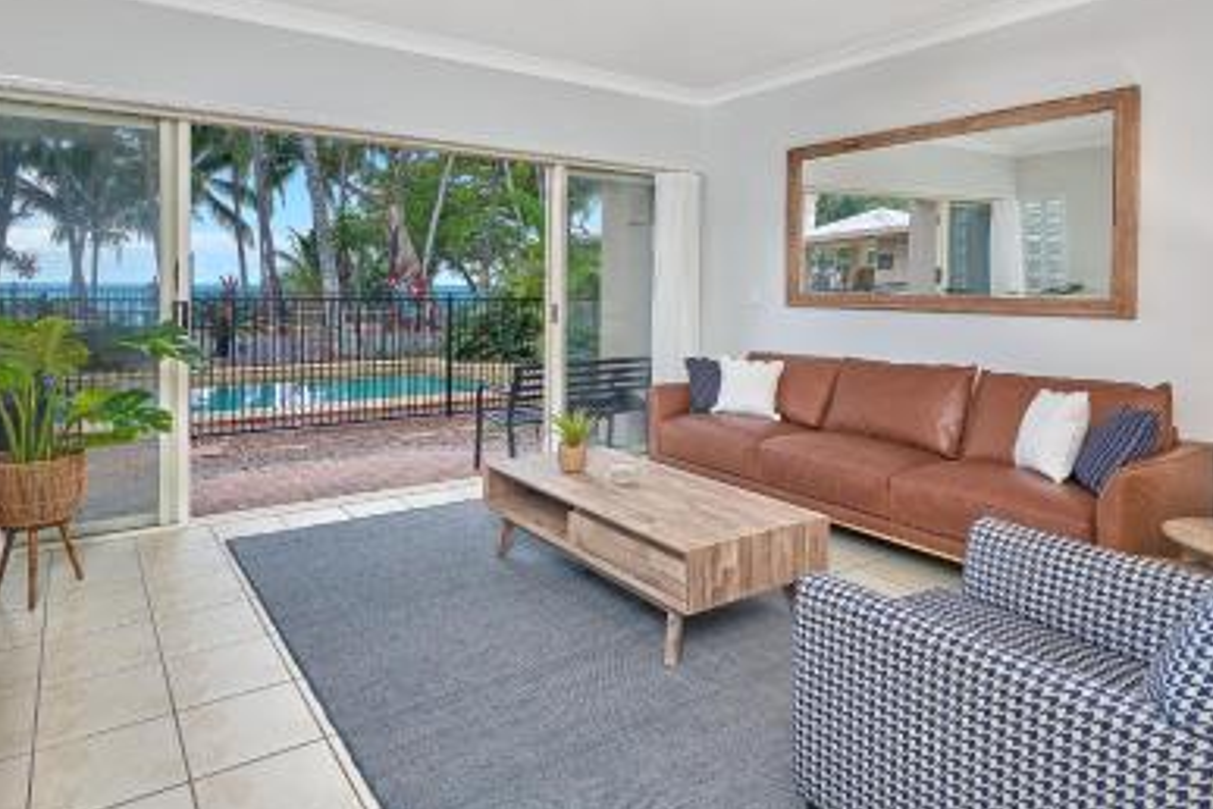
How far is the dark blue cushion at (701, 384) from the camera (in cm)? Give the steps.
Endpoints: (701, 356), (708, 413)
Physical size ≈ 35.1 cm
Size in the image = √((708 − 701)² + (413 − 356)²) = 57 px
Focal length ≈ 740 px
Distance from the camera = focal length × physical size / size in the image = 740 × 35.1 / 57 = 455.7 cm
